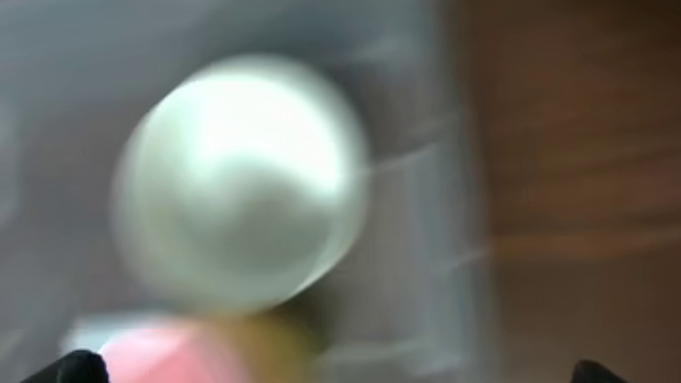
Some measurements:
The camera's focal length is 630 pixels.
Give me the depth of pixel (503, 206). 13.7 in
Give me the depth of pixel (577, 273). 13.3 in
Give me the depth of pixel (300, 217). 14.3 in
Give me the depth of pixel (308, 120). 12.1 in
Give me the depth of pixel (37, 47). 16.3 in
